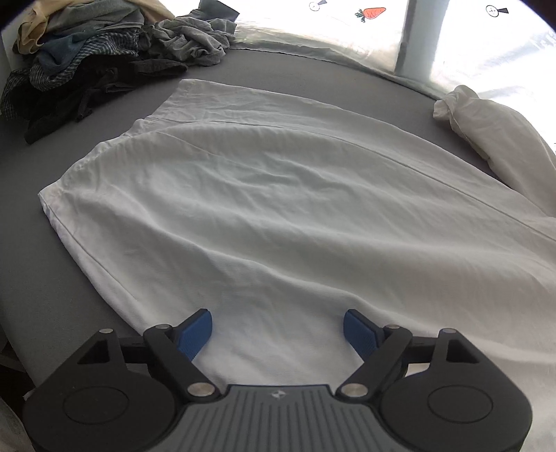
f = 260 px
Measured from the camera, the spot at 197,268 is 17.1cm away.
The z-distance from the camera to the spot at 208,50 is 41.2cm.
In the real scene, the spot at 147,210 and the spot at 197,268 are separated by 7.8cm, point to point.
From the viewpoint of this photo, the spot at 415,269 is 16.9cm away.
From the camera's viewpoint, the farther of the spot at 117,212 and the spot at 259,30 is the spot at 259,30.
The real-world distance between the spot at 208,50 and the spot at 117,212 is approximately 45.2cm.
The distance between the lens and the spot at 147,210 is 19.9cm.
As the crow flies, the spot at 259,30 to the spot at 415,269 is 70.4cm.
